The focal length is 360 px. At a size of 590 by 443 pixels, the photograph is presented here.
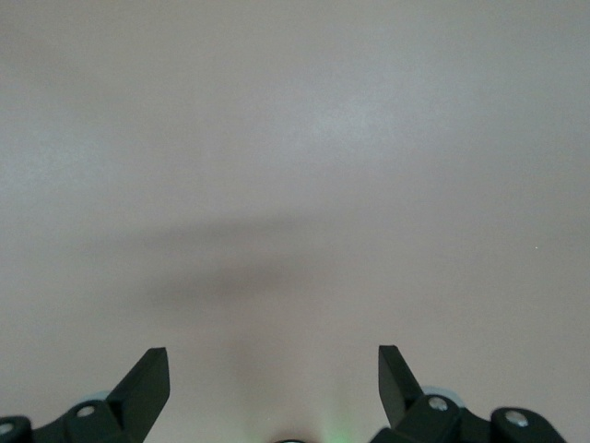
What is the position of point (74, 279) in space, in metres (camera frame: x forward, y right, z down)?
(0.661, -0.417, 0.105)

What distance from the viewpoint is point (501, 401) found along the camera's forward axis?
0.683 metres

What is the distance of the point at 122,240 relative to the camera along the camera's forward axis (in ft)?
2.122

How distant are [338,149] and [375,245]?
0.594 ft

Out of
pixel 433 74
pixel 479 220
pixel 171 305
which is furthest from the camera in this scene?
pixel 171 305

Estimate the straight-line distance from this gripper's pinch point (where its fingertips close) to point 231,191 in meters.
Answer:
0.487

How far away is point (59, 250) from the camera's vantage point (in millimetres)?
653

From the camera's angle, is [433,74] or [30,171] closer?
[433,74]

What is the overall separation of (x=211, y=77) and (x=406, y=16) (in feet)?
1.088

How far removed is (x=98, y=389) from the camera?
0.699 m

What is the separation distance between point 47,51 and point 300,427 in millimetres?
822

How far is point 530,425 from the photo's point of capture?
9.2cm

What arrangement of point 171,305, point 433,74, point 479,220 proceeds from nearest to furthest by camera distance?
point 433,74 < point 479,220 < point 171,305

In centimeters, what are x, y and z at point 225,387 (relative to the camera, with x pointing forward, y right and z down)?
(69.2, -14.0, 32.0)

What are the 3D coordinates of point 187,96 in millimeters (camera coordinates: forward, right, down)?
(600, -185, -214)

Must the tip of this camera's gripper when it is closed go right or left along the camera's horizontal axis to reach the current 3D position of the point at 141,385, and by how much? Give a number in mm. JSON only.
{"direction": "left", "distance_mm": 44}

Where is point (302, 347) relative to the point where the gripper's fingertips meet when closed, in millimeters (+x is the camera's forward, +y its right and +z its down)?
(510, 21, 175)

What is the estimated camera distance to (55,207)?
63.9cm

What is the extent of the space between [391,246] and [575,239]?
0.326 metres

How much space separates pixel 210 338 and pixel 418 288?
15.65 inches

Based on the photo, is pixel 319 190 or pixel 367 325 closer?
pixel 319 190

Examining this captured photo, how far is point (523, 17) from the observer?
0.565m

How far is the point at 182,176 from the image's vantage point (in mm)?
624

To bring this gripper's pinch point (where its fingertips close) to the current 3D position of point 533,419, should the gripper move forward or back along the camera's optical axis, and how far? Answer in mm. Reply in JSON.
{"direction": "back", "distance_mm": 70}

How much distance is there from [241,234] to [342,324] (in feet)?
0.821

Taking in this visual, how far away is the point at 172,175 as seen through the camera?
0.624m
